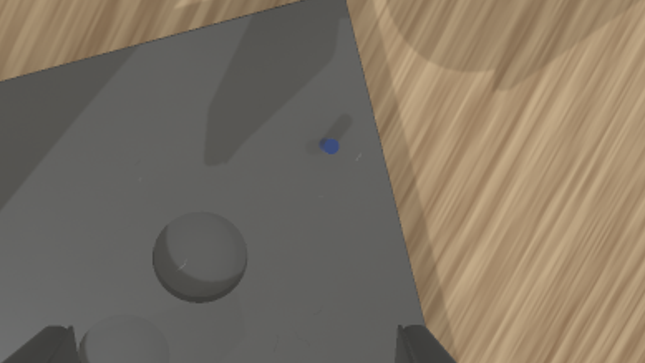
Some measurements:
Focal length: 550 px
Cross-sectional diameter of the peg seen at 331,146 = 0.5 cm
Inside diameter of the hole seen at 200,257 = 3.4 cm
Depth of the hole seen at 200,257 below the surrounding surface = 0.6 cm
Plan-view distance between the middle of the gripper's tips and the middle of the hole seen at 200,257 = 1.3 cm
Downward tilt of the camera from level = 76 deg
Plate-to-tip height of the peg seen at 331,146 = 0.9 cm
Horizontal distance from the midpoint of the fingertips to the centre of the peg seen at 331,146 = 6.1 cm
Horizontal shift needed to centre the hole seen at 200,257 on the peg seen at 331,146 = 6.1 cm
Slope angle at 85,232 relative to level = 0 deg
